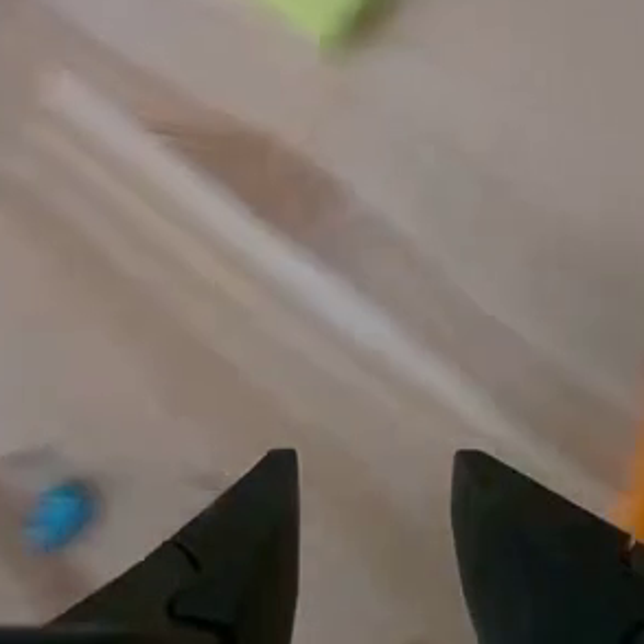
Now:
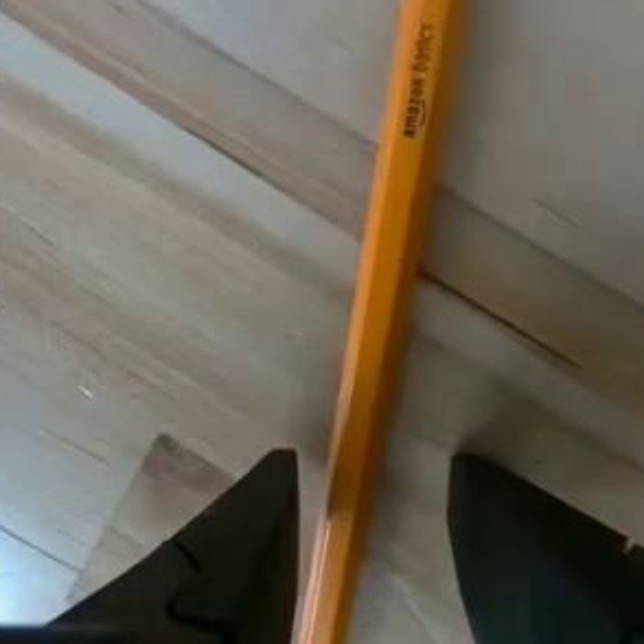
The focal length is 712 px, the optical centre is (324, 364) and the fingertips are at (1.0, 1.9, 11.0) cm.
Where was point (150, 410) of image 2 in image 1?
[406, 614]
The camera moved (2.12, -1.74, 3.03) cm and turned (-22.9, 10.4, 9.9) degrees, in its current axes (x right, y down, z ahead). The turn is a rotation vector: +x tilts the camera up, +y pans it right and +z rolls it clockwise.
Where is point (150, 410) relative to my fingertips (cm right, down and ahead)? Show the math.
In image 1: (406, 614)
Lens distortion: small
Corrected for the turn = (406, 614) rotated by (22.9, -10.4, -9.9) degrees = (290, 314)
Parallax in x = 290 − 150 = 140 px
Pixels from centre = 290 − 324 = -34 px
Depth = (focal length × move right − pixels from centre × move ahead) ÷ parallax = (712 × 2.12 − (-34) × 3.03) ÷ 140 = (1509.44 − (-103.02)) ÷ 140 = 1612.46 ÷ 140 = 11.5 cm
Right of the camera = (x − centre x) × depth ÷ focal length = (150 − 324) × 11.5 ÷ 712 = -2.8 cm
Down from the camera = (y − centre y) × depth ÷ focal length = (410 − 364) × 11.5 ÷ 712 = 0.7 cm
Offset = (right, down, depth) − fingertips = (-2.8, 0.7, 11.5) − (1.0, 1.9, 11.0) = (-3.8, -1.2, 0.5) cm
Between the fingers? maybe
